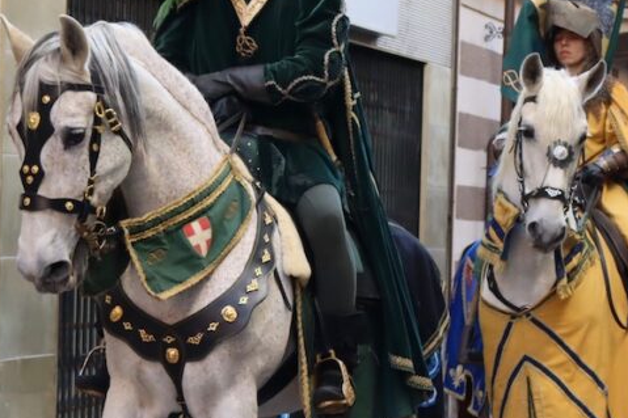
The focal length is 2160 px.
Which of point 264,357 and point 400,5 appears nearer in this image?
point 264,357

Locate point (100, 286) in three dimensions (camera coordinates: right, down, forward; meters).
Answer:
(-0.68, 0.25, 6.92)

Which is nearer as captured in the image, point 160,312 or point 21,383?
point 160,312

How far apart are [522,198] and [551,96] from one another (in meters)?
0.42

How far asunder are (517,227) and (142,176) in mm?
2284

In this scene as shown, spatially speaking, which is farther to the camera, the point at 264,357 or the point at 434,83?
the point at 434,83

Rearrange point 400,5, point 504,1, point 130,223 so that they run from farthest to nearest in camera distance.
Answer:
point 504,1, point 400,5, point 130,223

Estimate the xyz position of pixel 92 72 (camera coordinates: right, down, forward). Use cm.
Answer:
(-67, -41, 660)

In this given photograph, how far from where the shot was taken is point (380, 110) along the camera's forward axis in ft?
62.2

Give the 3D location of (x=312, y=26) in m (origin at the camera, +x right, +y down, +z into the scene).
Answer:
(0.00, -0.63, 7.55)

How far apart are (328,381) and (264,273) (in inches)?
21.8

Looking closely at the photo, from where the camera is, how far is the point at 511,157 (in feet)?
28.1

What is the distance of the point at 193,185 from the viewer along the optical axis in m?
6.95

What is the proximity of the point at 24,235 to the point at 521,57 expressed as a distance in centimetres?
343

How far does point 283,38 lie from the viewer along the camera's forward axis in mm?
7658

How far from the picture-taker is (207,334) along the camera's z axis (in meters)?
6.91

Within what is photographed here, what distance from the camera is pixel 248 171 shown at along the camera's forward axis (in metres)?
7.37

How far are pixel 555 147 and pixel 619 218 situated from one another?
93 centimetres

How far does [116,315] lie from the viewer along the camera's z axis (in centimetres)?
696

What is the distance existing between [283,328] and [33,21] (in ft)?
17.5

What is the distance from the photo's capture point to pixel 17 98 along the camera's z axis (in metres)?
6.57

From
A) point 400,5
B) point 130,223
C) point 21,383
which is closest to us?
point 130,223

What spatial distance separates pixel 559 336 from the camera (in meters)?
8.75
